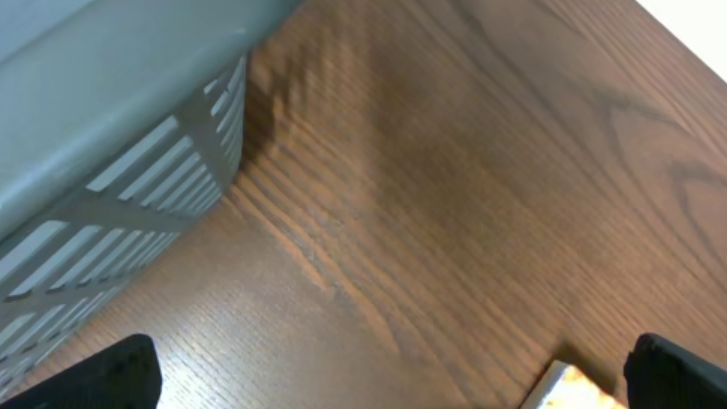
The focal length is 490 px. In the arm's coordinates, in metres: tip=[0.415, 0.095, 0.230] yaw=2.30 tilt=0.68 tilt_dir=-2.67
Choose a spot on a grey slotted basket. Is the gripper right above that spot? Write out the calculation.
Grey slotted basket: at (6, 289)
Going straight down, the gripper lands at: (312, 309)
Error right in the image ≈ -0.091 m
Error up in the image ≈ 0.013 m
Image right, in the arm's axes = (cos(yaw), sin(yaw)) = (cos(2.30), sin(2.30)) = (-0.666, 0.746)
Image up, in the arm's axes = (-sin(yaw), cos(yaw)) = (-0.746, -0.666)
Move = error right · image right + error up · image up = -0.091 · (-0.666, 0.746) + 0.013 · (-0.746, -0.666) = (0.051, -0.077) m
Target = tip + move = (0.415, 0.095) + (0.051, -0.077) = (0.466, 0.018) m
Length of the move = √(0.051² + (-0.077)²) = 0.092 m
Lined up (within 0.02 m)? 0.092 ≥ 0.02, so no
